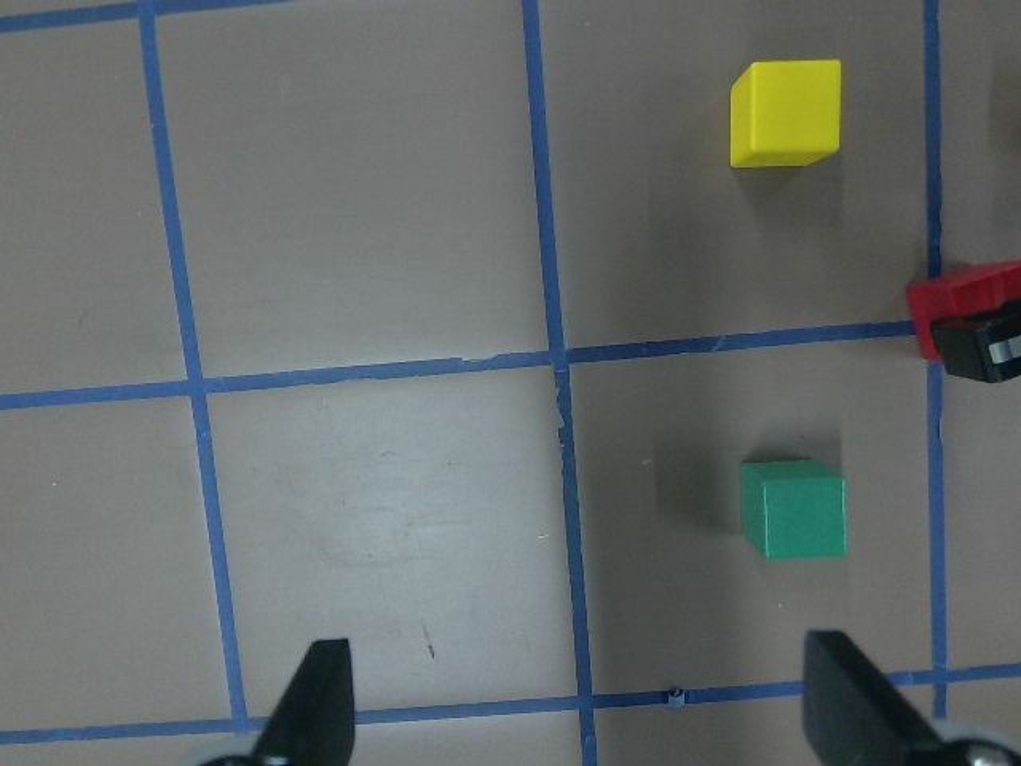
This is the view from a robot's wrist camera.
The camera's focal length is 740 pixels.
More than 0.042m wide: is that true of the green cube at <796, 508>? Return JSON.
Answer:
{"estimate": true}
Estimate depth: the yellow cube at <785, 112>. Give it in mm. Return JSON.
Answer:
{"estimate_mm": 414}
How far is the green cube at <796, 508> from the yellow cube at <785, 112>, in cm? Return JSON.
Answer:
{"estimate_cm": 23.0}
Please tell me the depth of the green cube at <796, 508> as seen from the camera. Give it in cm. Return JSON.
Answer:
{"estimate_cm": 44.4}
